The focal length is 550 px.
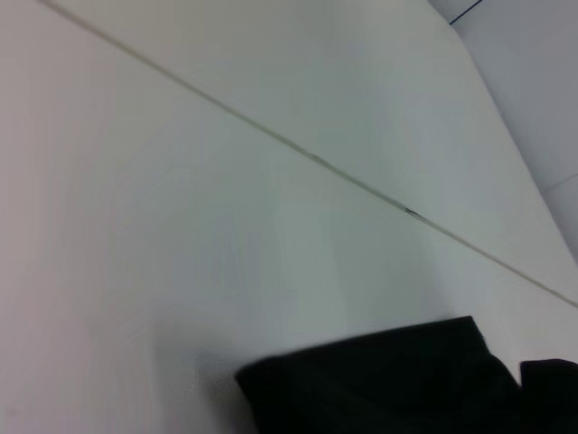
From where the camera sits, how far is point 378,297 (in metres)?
0.328

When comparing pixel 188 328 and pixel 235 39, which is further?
pixel 235 39

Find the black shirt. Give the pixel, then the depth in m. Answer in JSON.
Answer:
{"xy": [388, 381], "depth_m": 0.279}

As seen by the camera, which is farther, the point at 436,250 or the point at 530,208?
the point at 530,208

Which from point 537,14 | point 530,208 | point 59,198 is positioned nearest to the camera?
point 59,198

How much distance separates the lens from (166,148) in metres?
0.252

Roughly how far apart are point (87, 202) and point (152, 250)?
0.099ft

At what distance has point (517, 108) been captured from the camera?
0.943 meters

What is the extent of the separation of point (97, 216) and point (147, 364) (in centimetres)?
5.7

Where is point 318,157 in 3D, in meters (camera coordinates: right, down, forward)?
(0.023, -0.041, 0.360)

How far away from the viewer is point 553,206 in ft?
2.841

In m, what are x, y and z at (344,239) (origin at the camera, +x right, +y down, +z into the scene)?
(0.037, 0.011, 0.334)

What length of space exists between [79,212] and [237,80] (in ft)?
0.523

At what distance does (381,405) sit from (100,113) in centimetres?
18.3

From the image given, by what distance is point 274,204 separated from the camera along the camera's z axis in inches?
11.63

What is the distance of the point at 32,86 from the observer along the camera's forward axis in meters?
0.212

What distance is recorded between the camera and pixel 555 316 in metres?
0.588

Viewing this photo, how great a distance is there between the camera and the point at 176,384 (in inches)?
7.58
